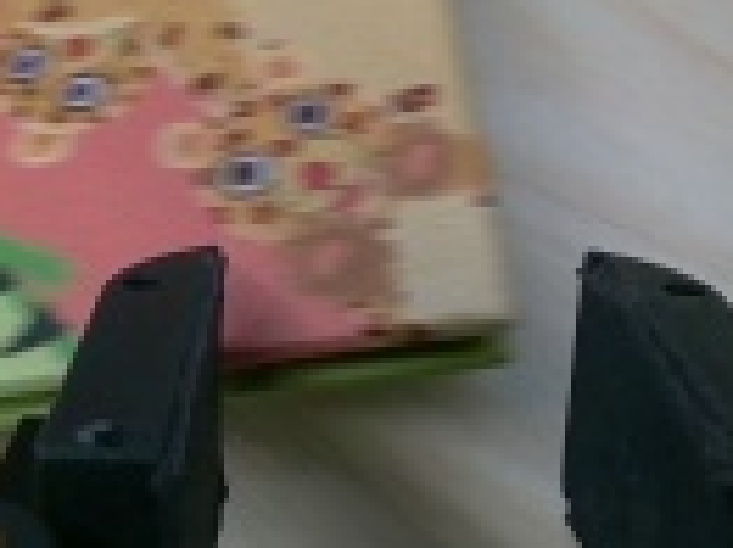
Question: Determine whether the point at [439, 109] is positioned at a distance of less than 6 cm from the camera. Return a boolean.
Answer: False

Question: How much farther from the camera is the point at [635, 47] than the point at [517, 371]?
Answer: 3.3 cm farther.

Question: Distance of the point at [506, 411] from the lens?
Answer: Close to 12.5 cm.

